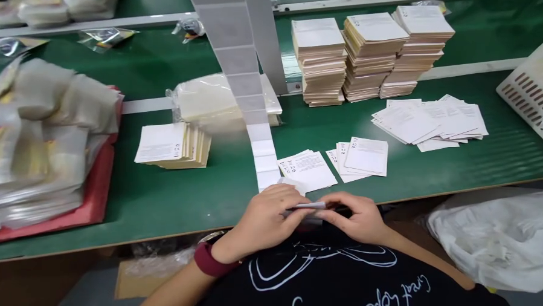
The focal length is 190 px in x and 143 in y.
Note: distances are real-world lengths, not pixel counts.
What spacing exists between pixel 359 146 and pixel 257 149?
7.90 inches

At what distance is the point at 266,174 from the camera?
0.353 meters

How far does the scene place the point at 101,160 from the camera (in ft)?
1.396

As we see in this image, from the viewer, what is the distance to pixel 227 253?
22.0 cm

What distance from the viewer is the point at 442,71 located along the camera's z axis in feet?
1.361

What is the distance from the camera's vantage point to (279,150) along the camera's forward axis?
378 mm

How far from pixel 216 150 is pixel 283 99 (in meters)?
0.211

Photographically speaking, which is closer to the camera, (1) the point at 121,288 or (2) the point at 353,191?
(2) the point at 353,191

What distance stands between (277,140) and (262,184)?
0.399 feet

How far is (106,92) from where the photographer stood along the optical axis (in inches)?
18.29

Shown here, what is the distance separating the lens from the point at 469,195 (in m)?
0.516

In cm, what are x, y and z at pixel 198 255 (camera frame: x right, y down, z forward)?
(-8.7, 16.6, 23.8)

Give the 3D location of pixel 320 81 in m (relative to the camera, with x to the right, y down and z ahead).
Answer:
(0.090, -0.169, 0.349)

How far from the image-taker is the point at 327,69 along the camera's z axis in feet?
1.058

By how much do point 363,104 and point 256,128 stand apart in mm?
248

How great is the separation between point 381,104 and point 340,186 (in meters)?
0.269

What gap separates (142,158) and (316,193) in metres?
0.300

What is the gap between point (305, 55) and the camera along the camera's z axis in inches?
12.11

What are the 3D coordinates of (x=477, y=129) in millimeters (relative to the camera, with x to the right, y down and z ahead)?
(395, -62, 300)
